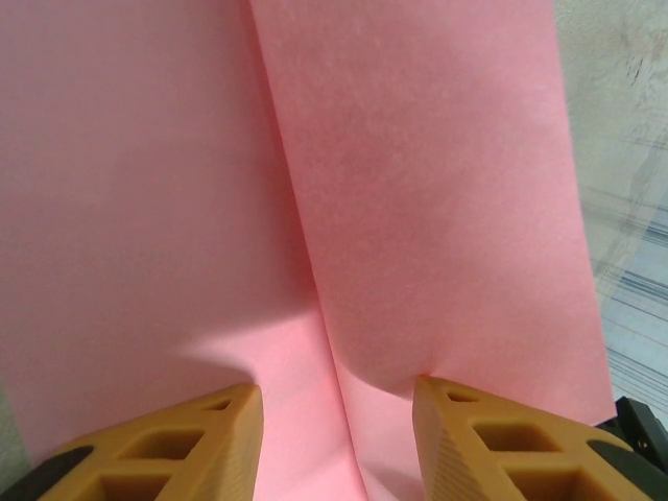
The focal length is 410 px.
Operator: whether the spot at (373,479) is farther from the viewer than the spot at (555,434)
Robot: yes
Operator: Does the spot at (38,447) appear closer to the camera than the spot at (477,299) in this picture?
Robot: yes
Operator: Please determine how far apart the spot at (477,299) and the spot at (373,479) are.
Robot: 8 centimetres
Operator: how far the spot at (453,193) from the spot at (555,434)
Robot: 5 centimetres
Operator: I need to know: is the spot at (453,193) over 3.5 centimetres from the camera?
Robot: yes
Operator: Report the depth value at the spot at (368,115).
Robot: 7 centimetres
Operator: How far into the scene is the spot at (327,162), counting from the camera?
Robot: 7 centimetres
